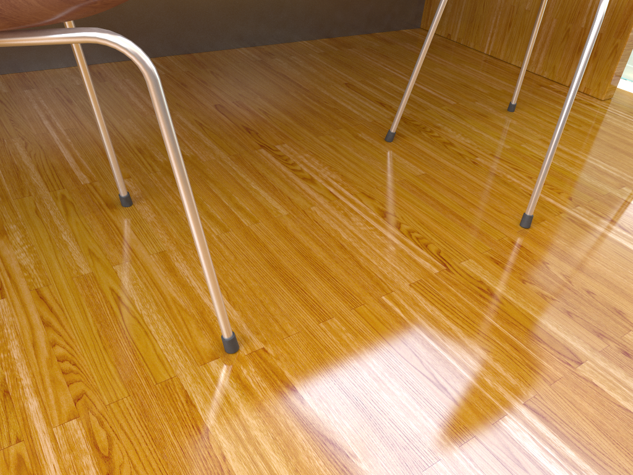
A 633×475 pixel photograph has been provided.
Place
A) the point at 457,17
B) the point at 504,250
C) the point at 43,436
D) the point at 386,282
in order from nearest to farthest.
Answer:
the point at 43,436 < the point at 386,282 < the point at 504,250 < the point at 457,17

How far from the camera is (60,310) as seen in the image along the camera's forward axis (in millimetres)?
686

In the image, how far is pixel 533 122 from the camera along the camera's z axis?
1327mm

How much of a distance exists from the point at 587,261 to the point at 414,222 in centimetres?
28

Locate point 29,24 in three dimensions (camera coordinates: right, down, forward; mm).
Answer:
(-216, -161, 414)

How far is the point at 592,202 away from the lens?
1030 millimetres

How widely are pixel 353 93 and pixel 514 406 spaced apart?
0.95m

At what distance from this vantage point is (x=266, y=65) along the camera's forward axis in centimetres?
150

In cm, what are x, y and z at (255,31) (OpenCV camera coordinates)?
(-18, -60, 160)

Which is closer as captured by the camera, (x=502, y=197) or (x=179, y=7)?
(x=502, y=197)

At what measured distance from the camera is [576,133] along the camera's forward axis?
1.29 metres

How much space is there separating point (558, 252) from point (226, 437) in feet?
2.00

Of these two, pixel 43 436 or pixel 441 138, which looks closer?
pixel 43 436

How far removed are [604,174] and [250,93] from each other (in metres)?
0.81

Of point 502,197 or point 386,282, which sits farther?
point 502,197

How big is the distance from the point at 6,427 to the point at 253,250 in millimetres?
387

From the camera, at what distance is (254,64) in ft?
4.89

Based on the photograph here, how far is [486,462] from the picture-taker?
0.56 meters

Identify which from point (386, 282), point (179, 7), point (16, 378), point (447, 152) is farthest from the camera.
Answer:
point (179, 7)

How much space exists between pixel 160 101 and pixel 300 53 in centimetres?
121

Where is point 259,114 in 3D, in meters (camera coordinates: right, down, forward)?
(-0.13, -0.27, 1.23)

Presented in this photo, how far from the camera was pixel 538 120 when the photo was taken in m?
1.34
